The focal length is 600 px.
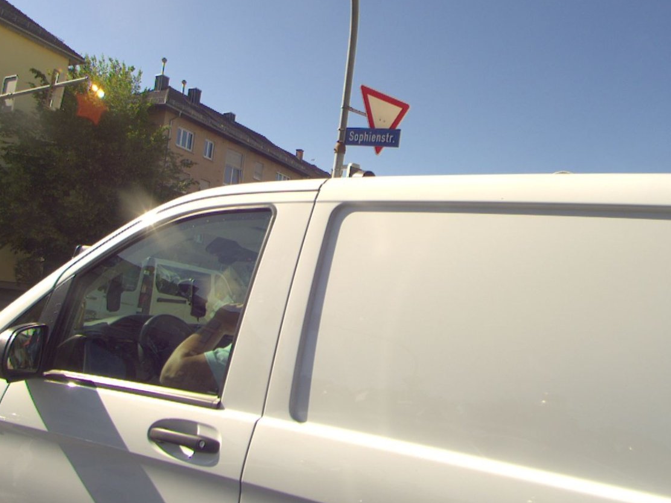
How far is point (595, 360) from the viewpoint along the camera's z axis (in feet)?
4.71

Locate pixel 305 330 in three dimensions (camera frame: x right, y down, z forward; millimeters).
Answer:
(-175, 426, 3280)

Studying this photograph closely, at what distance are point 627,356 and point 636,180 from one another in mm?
447

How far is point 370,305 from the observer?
1278 mm

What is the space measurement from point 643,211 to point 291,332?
2.43 metres

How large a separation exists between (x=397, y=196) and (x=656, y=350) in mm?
663

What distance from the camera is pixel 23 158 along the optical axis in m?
24.2

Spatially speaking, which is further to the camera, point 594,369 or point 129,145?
point 129,145

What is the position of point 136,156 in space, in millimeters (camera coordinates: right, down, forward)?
(-8202, -3736, 24195)

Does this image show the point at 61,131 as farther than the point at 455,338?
Yes

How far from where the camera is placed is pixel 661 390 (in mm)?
1345

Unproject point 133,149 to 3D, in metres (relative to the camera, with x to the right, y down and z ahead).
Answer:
(-8.34, -4.01, 24.24)

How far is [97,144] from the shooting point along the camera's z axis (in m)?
23.2

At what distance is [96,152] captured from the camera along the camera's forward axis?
24063 millimetres

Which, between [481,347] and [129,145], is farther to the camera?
[129,145]

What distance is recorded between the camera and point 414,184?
4.35ft

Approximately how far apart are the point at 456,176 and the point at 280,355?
83.1 inches

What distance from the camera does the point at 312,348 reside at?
3.38 m

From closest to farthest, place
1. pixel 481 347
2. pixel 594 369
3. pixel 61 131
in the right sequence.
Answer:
pixel 594 369, pixel 481 347, pixel 61 131

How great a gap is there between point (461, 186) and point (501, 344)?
1.53ft

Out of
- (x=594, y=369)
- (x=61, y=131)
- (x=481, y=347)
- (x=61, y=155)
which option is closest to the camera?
(x=594, y=369)

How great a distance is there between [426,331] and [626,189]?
0.63m

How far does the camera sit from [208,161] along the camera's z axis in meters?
41.3
